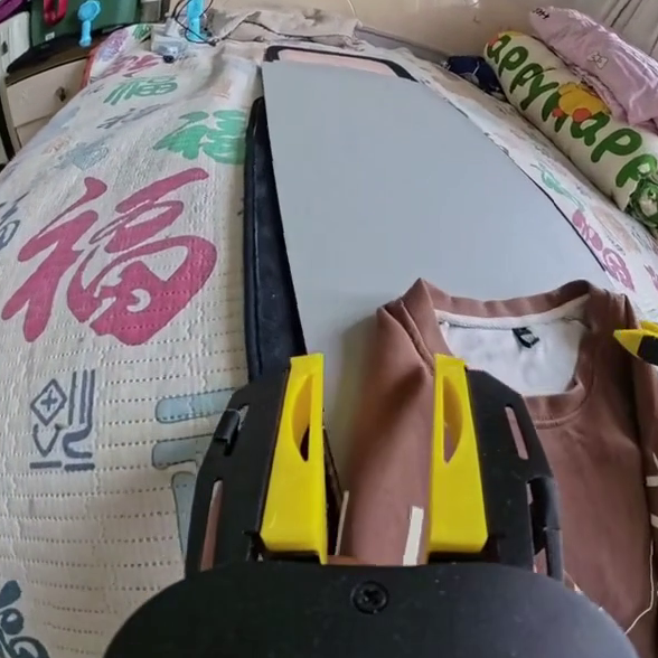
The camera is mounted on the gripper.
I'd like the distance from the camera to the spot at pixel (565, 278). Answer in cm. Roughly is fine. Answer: About 35 cm from the camera.
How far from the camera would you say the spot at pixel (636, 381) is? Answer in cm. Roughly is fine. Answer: Roughly 23 cm from the viewpoint.
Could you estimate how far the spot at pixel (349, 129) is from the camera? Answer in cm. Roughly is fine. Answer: That's 45 cm.
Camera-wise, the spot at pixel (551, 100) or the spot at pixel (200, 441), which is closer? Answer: Pretty sure it's the spot at pixel (200, 441).
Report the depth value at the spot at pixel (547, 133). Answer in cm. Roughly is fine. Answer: Somewhere near 92 cm.
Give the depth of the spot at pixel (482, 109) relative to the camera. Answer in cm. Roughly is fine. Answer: 85 cm.
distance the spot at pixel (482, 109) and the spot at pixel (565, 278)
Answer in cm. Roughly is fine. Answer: 87 cm or so.
